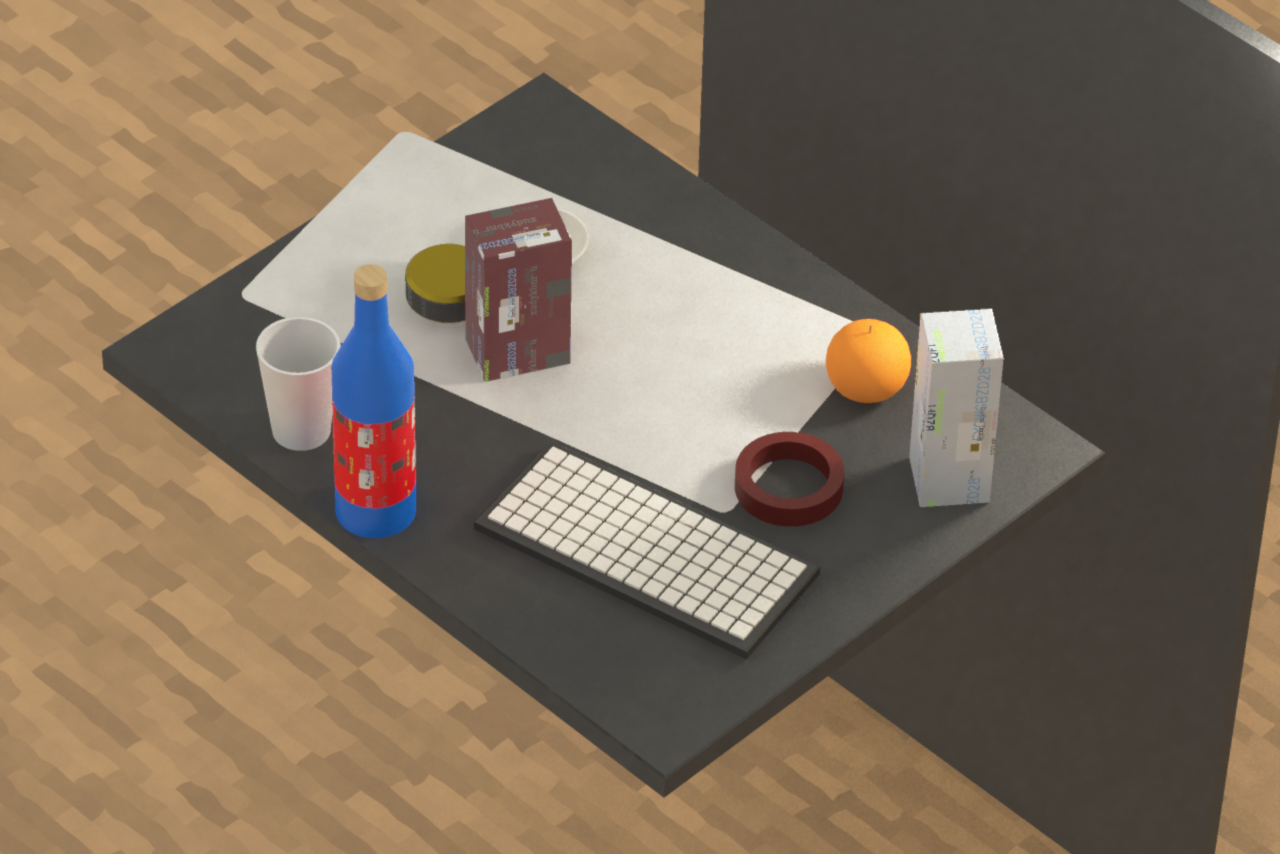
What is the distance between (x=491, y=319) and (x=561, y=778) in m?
1.06

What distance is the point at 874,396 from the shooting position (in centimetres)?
495.4

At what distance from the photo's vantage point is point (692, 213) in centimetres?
517.8

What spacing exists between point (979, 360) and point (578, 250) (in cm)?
52.8

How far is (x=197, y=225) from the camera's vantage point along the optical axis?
6530 mm

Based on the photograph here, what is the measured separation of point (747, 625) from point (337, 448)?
1.360 feet

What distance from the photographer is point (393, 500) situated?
4.82 m

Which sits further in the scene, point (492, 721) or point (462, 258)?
point (492, 721)

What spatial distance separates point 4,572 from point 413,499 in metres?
1.36

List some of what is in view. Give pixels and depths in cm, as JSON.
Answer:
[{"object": "cup", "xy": [298, 380], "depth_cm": 484.7}]

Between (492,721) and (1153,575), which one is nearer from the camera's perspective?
(1153,575)

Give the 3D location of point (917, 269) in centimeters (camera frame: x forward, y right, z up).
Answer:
(546.5, 29.3, 16.6)

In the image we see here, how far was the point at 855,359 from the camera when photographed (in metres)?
4.94

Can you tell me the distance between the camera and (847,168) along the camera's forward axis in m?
5.46

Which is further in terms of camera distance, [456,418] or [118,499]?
[118,499]

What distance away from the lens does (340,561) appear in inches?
240.79

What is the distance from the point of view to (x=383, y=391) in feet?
15.48

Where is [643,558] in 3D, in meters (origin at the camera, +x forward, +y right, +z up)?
(4.816, 0.003, -0.123)
